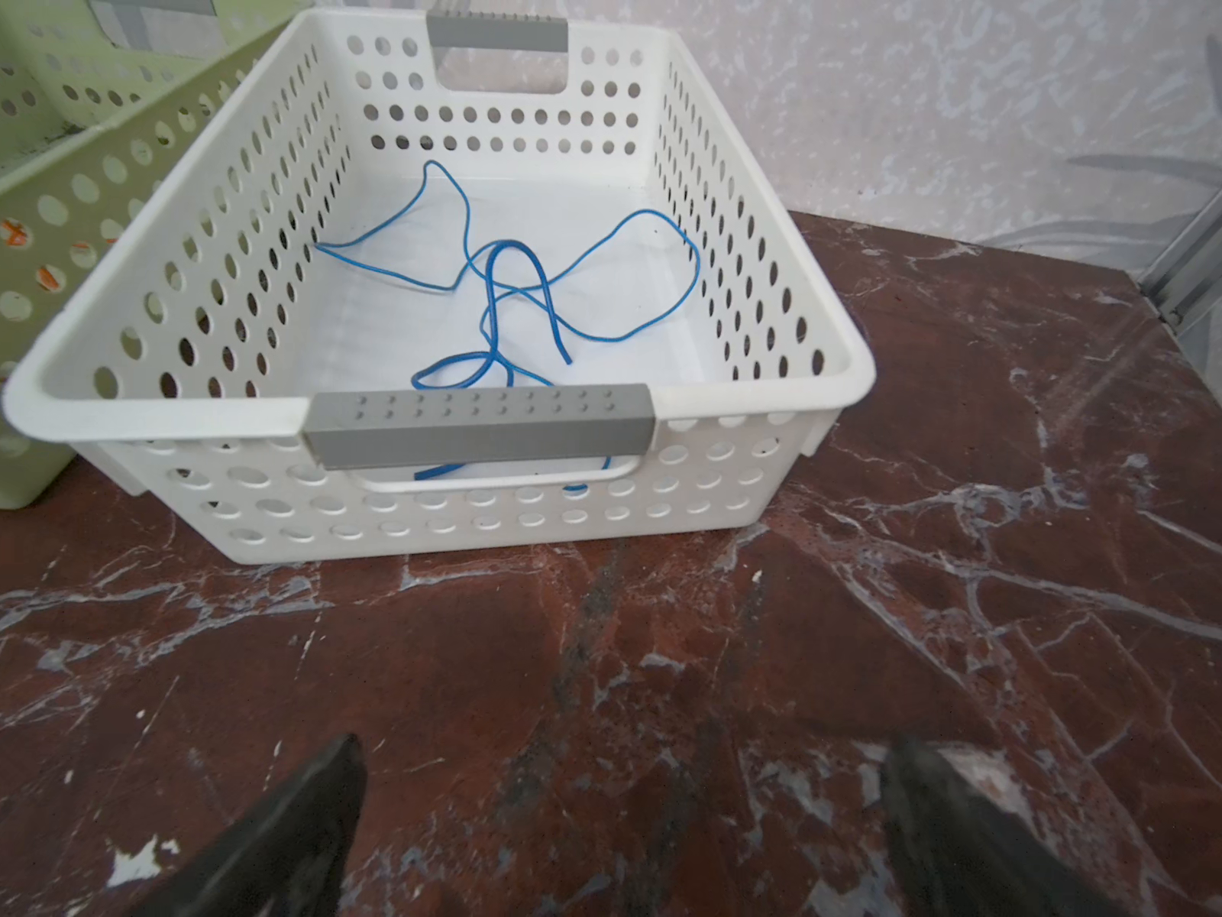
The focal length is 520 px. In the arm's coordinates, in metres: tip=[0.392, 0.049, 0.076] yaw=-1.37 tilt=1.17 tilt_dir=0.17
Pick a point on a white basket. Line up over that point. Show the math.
White basket: pixel (296, 170)
Where the gripper would land: (595, 820)
Offset right in the picture ≈ -0.149 m
Offset up in the picture ≈ 0.240 m
Picture right, in the arm's axes = (cos(yaw), sin(yaw)) = (cos(-1.37), sin(-1.37)) = (0.199, -0.980)
Picture up, in the arm's axes = (-sin(yaw), cos(yaw)) = (0.980, 0.199)
Move = offset right × picture right + offset up × picture up = -0.149 × (0.199, -0.980) + 0.240 × (0.980, 0.199) = (0.206, 0.194) m
Target = tip + move = (0.392, 0.049) + (0.206, 0.194) = (0.598, 0.243) m
Distance to move = √(0.206² + 0.194²) = 0.283 m
Lined up before the move (within 0.02 m)? 0.283 ≥ 0.02, so no
